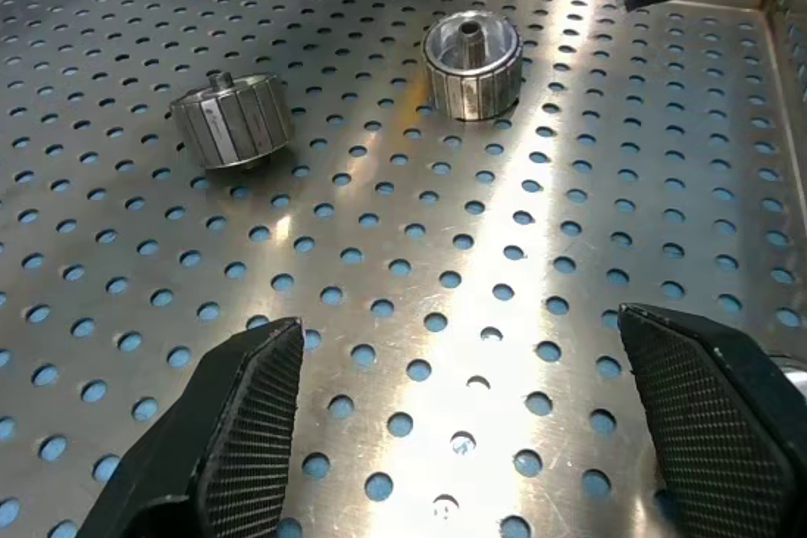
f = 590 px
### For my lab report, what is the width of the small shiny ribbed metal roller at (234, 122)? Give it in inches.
I'd put it at 1.4 in.

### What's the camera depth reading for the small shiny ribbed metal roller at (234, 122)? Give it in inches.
I'd say 7.0 in.

